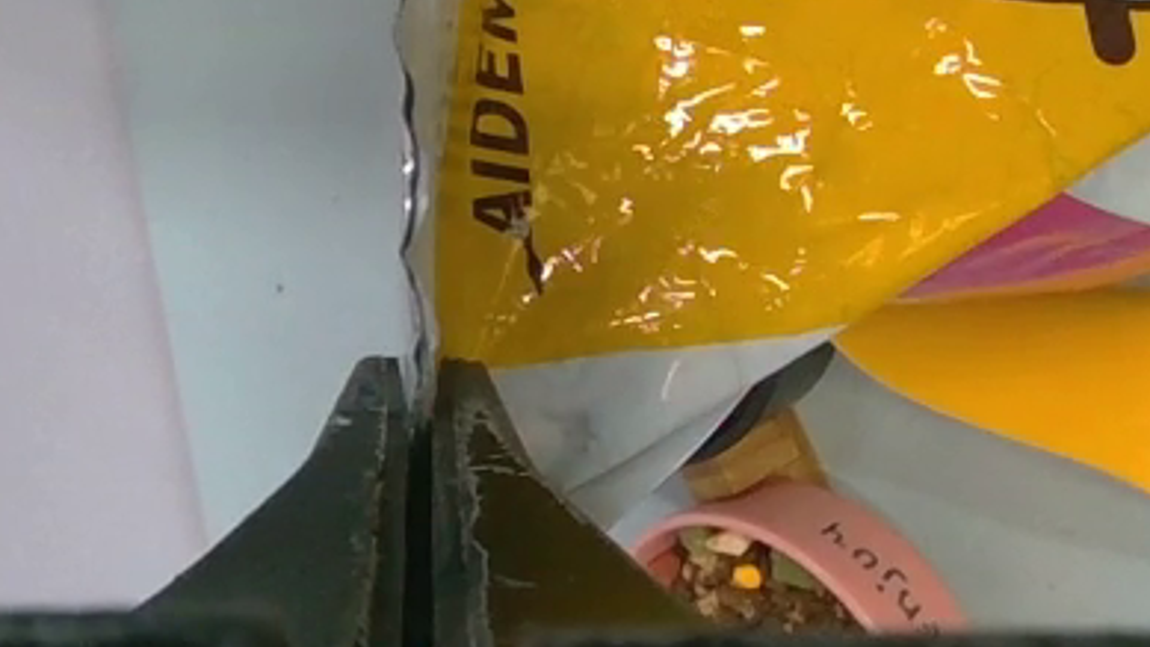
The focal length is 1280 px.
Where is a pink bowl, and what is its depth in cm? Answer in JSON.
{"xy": [805, 518], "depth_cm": 40.4}
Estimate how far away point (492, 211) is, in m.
0.16
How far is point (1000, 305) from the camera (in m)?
0.33
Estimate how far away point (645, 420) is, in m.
0.16
